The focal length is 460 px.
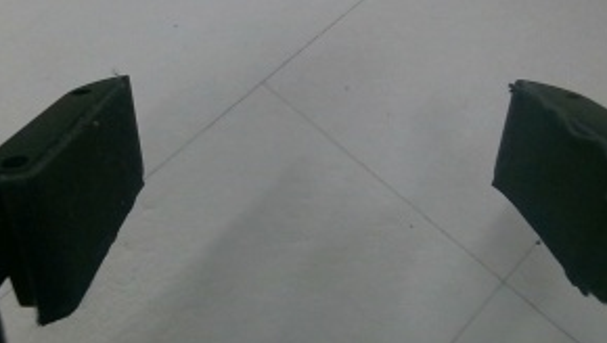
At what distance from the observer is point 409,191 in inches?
5.13

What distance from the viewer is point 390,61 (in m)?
0.150

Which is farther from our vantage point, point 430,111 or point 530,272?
point 430,111

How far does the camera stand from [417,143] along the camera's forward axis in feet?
0.447

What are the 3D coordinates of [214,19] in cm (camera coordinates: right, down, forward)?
(-3.4, -5.7, 16.7)

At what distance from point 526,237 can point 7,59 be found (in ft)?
0.629

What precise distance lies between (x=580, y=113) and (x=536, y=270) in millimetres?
58

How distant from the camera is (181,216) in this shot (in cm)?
13.5

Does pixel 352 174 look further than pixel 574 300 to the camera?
Yes

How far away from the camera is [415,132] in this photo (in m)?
0.138

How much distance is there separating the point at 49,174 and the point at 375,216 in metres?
0.085

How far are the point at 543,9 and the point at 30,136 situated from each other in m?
0.155

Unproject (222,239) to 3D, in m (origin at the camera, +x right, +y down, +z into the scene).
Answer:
(-0.023, 0.019, 0.130)

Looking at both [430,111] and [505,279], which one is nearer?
[505,279]

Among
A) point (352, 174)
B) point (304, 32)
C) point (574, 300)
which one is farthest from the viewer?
point (304, 32)

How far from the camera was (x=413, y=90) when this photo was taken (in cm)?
14.4

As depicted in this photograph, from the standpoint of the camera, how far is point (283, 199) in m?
0.133

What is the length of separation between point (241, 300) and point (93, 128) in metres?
0.064

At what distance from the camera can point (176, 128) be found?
148 millimetres

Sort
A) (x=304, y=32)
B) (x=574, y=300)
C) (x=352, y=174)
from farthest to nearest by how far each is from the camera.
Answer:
(x=304, y=32), (x=352, y=174), (x=574, y=300)

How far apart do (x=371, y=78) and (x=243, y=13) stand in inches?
2.22

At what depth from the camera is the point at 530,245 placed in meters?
0.120

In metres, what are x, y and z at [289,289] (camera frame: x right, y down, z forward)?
(-0.004, 0.031, 0.122)
